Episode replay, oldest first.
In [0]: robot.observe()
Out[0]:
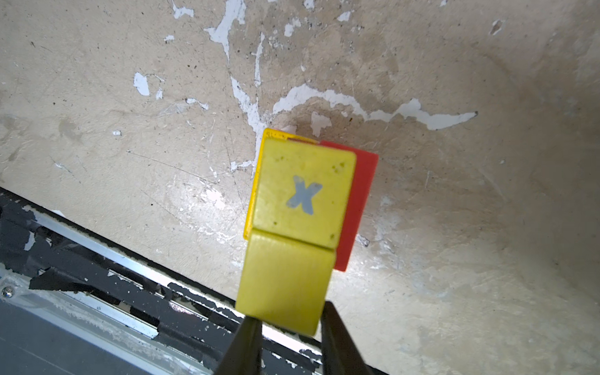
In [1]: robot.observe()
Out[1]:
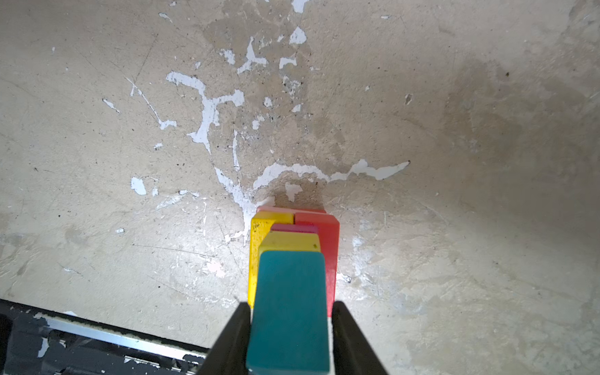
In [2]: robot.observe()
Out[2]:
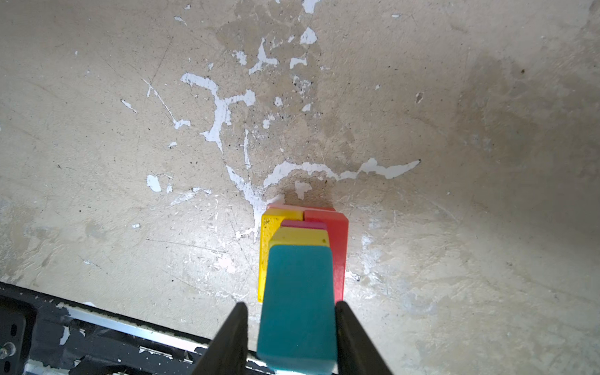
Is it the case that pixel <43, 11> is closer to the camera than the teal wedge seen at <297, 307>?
No.

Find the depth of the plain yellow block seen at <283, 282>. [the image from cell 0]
About 0.078m.

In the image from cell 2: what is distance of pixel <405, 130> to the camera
About 0.212m.

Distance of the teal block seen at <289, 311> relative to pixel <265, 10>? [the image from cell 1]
About 0.224m.

